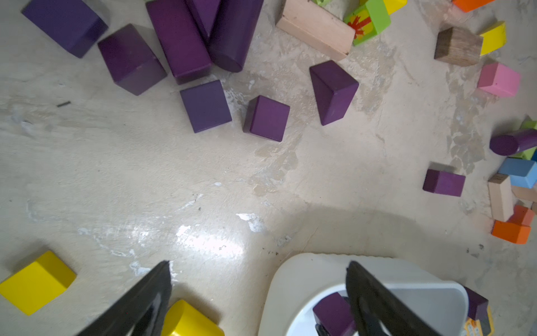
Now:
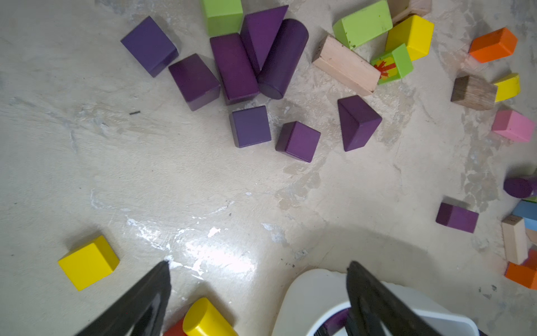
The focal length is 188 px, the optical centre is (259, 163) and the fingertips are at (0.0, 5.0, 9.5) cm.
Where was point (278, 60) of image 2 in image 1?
[231, 23]
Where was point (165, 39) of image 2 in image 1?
[84, 7]
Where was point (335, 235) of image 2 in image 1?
[319, 216]
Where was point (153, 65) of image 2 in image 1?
[72, 41]
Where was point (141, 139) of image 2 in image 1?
[78, 135]
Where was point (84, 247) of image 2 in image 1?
[26, 267]
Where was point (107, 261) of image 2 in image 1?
[57, 278]
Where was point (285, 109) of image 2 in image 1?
[249, 84]
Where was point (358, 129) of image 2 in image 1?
[333, 99]
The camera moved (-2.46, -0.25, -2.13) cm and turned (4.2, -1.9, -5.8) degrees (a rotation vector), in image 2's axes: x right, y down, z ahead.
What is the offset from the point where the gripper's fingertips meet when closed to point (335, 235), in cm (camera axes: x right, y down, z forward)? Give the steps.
Same point in image 1: (319, 216)
Lens distortion: small
With the camera's turn undone = (319, 216) rotated by (-4.2, 1.9, 5.8) degrees = (321, 238)
Shift in x = 321 - 335 = -14 px
Pixels from centre = 321 - 259 = 62 px
Depth = (focal length * move right - pixels from centre * move ahead) / shift = (188 * (-2.46) - 62 * (-2.13)) / (-14) = (-462.48 - (-132.06)) / (-14) = -330.42 / (-14) = 23.6 cm
Right of the camera: about 9.6 cm
Down from the camera: about 8.5 cm
From the fingertips = (right, down, depth) - fingertips = (9.6, 8.5, 23.6) - (0.0, 5.0, 9.5) = (9.6, 3.5, 14.1) cm
Between the fingers? no
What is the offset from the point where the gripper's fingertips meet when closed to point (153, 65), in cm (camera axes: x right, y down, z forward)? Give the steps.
Same point in image 1: (72, 41)
Lens distortion: small
With the camera's turn undone = (72, 41) rotated by (-4.2, 1.9, 5.8) degrees = (103, 47)
Shift in x = 103 - 153 = -50 px
Pixels from centre = 103 - 259 = -156 px
Depth = (focal length * move right - pixels from centre * move ahead) / shift = (188 * (-2.46) - (-156) * (-2.13)) / (-50) = (-462.48 - 332.28) / (-50) = -794.76 / (-50) = 15.9 cm
Right of the camera: about -9.0 cm
Down from the camera: about -7.7 cm
From the fingertips = (right, down, depth) - fingertips = (-9.0, -7.7, 15.9) - (0.0, 5.0, 9.5) = (-9.0, -12.7, 6.4) cm
Between the fingers? no
